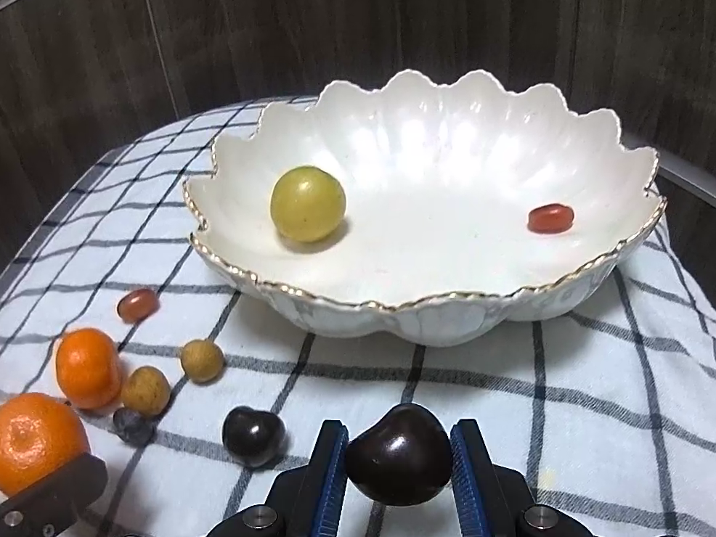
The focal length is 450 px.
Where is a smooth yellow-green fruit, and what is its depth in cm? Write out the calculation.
Location: (308, 202)
Opposite edges: (307, 165), (307, 247)
Size in pixels = 247 - 165 = 82 px
True size ~ 5.1 cm
Depth = focal length * true size / size in pixels = 450 * 5.1 / 82 = 28.0 cm
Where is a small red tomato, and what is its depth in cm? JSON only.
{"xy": [551, 218], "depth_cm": 26.5}
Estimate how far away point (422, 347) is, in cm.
22.9
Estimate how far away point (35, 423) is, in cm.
11.6
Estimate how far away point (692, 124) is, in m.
0.418
